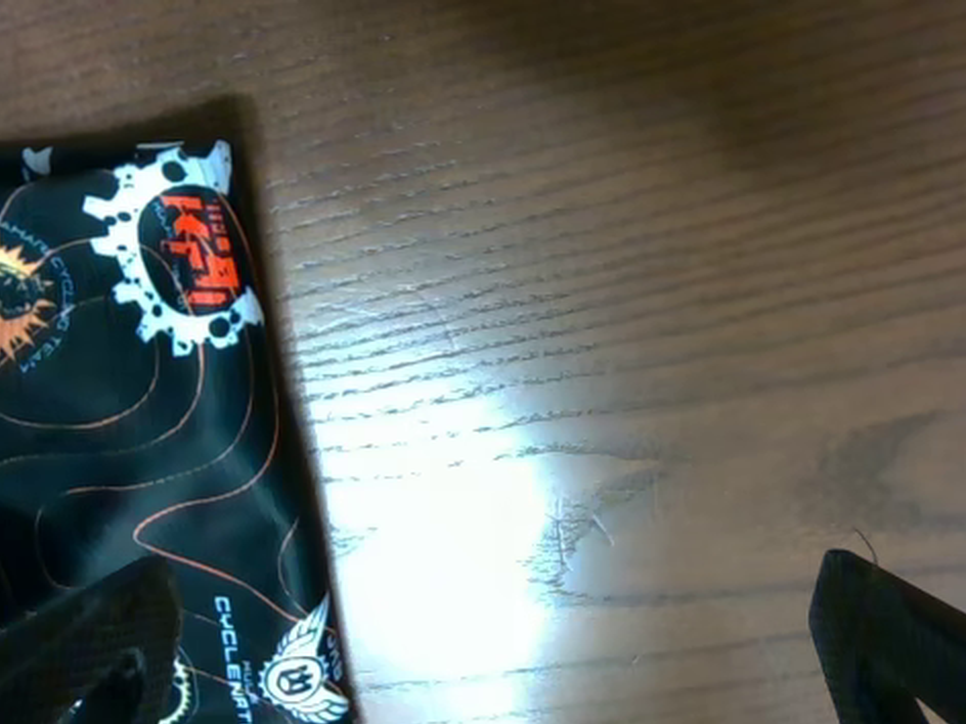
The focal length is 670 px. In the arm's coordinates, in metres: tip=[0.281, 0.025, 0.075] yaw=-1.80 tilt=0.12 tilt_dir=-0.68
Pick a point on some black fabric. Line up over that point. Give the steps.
Black fabric: at (70, 438)
Where the gripper would land: (473, 390)
Offset right in the image ≈ -0.101 m
Offset up in the image ≈ -0.005 m
Image right, in the arm's axes = (cos(yaw), sin(yaw)) = (cos(-1.80), sin(-1.80)) = (-0.227, -0.974)
Image up, in the arm's axes = (-sin(yaw), cos(yaw)) = (0.974, -0.227)
Move = offset right · image right + offset up · image up = -0.101 · (-0.227, -0.974) + (-0.005) · (0.974, -0.227) = (0.018, 0.100) m
Target = tip + move = (0.281, 0.025) + (0.018, 0.100) = (0.299, 0.125) m
Distance to move = √(0.018² + 0.100²) = 0.102 m
Lined up to begin with (within 0.02 m)? 0.102 ≥ 0.02, so no
